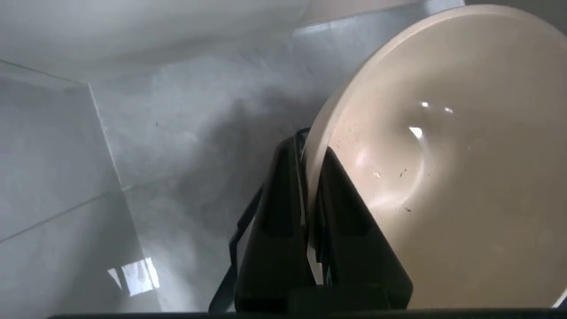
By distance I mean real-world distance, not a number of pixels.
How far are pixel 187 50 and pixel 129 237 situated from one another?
1.453 feet

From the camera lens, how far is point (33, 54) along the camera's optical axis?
0.315m

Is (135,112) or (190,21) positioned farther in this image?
(135,112)

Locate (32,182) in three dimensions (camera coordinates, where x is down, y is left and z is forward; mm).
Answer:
(27, 362, 424)

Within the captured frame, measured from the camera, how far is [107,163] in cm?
62.9

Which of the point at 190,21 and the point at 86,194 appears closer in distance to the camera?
the point at 190,21

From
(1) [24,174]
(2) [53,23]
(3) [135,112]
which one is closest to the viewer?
(2) [53,23]

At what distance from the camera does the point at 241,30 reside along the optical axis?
0.419 meters

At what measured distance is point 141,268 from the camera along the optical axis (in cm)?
68.3

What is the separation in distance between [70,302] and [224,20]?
47.9 centimetres

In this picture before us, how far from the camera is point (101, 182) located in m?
0.595

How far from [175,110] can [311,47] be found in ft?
1.117

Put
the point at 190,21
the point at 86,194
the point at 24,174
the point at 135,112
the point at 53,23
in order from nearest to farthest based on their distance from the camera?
the point at 53,23 < the point at 190,21 < the point at 24,174 < the point at 86,194 < the point at 135,112

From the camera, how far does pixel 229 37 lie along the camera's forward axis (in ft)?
1.450

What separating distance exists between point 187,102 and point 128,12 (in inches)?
14.46

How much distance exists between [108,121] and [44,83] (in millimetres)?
207

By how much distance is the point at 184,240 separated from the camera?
2.251 feet

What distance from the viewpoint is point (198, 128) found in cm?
65.5

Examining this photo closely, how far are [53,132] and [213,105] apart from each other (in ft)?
0.977

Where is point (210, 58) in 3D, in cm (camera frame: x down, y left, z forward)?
(-23.4, 15.1, 63.8)

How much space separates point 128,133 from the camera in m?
0.636

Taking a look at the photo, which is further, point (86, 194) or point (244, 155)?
point (244, 155)

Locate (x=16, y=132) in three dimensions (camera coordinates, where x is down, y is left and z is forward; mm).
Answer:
(-45, 370, 407)
